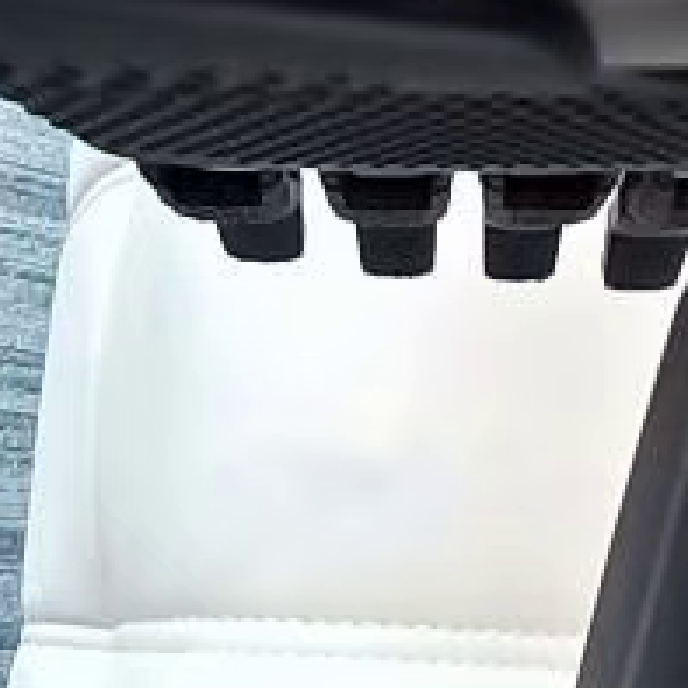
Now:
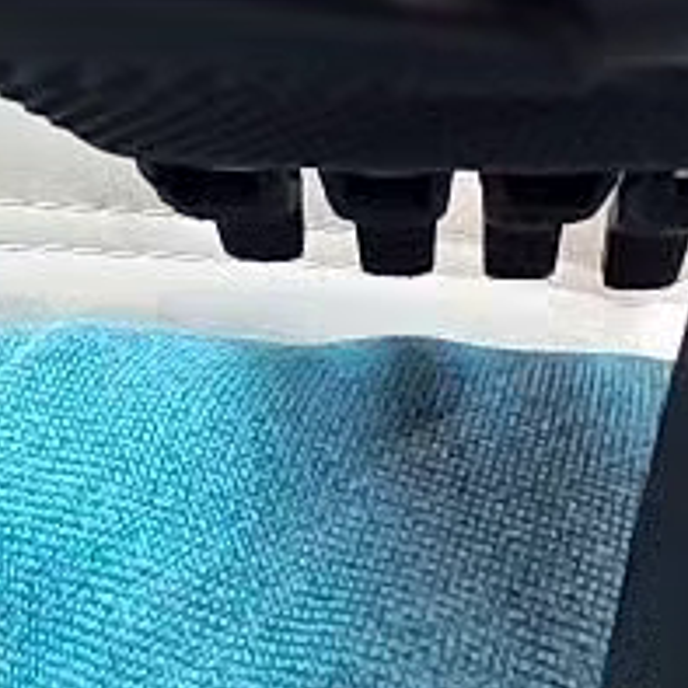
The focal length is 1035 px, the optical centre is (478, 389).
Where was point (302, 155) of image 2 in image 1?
on the gripper
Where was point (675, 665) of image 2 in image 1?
on the gripper
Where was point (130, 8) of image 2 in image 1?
on the gripper
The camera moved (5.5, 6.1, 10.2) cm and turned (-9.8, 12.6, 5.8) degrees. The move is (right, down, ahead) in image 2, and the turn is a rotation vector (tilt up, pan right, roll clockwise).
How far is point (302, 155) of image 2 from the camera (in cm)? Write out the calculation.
Match in image 1: it moves with the camera, so can't triangulate
Depth ≈ 7.7 cm
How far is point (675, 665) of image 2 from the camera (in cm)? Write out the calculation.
Match in image 1: it moves with the camera, so can't triangulate
Depth ≈ 6.6 cm
